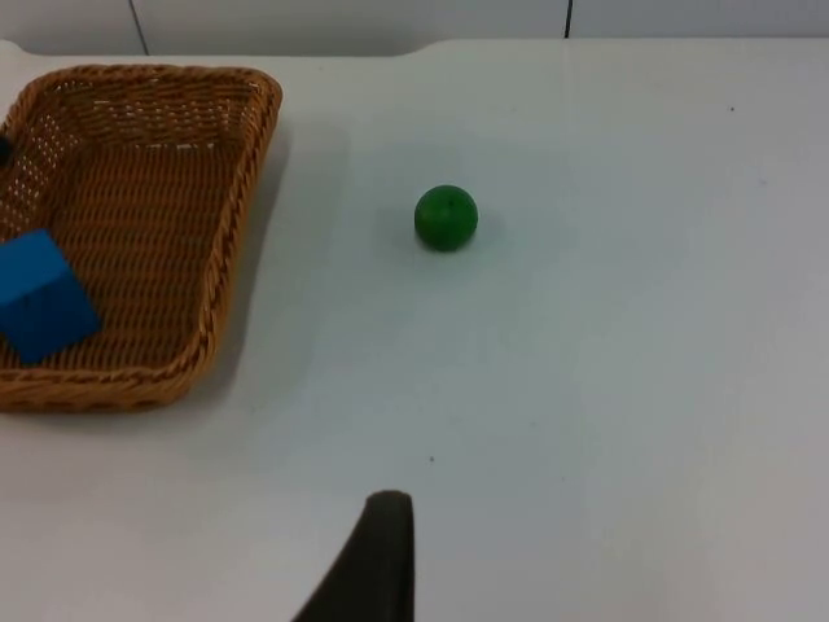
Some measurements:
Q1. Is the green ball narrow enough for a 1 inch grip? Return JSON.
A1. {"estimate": false}

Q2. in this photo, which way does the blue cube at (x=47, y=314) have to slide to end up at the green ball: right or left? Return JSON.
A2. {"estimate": "right"}

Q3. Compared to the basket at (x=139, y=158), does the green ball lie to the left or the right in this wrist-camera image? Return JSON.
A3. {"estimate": "right"}

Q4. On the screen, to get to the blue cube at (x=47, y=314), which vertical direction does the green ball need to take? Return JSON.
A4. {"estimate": "down"}

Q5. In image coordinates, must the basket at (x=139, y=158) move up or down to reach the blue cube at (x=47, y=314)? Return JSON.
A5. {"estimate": "down"}

